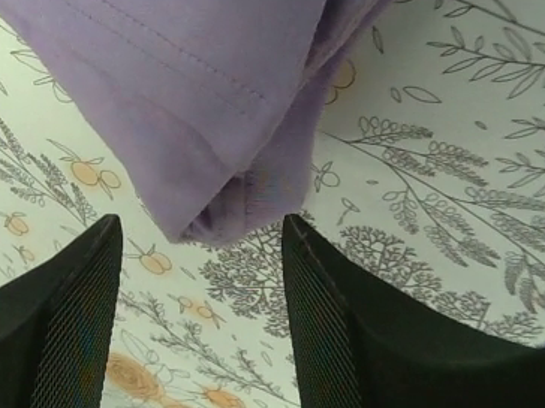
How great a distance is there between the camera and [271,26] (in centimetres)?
12.6

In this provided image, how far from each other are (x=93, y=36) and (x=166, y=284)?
12.4 cm

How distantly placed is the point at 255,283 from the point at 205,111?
0.096 metres

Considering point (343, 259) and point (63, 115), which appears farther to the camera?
point (63, 115)

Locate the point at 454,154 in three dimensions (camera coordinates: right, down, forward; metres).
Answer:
(0.047, -0.013, 0.159)

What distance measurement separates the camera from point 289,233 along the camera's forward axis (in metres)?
0.136

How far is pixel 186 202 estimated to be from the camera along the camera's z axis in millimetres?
158

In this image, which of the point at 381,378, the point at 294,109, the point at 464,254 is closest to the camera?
the point at 381,378

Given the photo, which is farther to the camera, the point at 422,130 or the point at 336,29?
the point at 422,130

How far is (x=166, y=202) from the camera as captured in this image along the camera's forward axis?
0.160 meters

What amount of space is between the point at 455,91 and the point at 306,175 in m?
0.046

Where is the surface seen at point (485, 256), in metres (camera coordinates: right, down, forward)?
(0.061, 0.015, 0.179)

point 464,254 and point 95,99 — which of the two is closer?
point 95,99

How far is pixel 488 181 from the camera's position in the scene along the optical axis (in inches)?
6.36

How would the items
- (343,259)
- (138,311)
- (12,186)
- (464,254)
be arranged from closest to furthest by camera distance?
(343,259)
(464,254)
(12,186)
(138,311)

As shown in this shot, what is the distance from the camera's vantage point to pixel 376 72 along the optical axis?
0.149m

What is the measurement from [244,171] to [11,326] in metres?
0.090

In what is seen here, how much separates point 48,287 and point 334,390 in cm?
4.7

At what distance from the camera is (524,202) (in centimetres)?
16.3

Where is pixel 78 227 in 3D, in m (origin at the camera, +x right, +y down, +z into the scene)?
(-0.080, 0.010, 0.237)

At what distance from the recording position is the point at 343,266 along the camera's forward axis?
0.360 feet

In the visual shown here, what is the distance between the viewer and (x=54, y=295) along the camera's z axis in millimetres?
90

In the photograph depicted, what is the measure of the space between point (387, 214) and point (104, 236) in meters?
0.091
